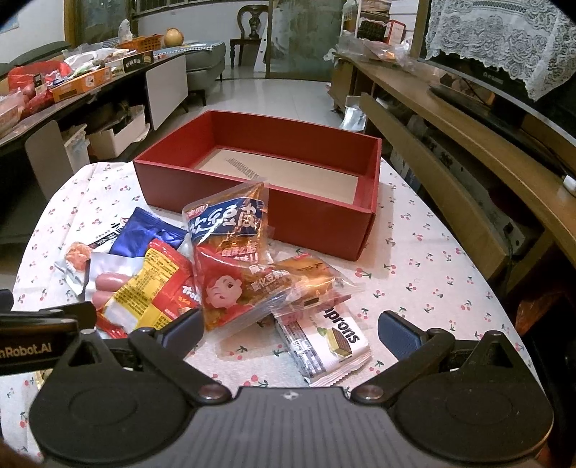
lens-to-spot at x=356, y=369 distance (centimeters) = 19.7
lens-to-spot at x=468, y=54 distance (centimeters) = 44.5
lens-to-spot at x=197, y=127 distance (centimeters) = 37.5
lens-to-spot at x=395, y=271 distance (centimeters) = 27.6
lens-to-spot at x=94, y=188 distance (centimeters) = 33.4
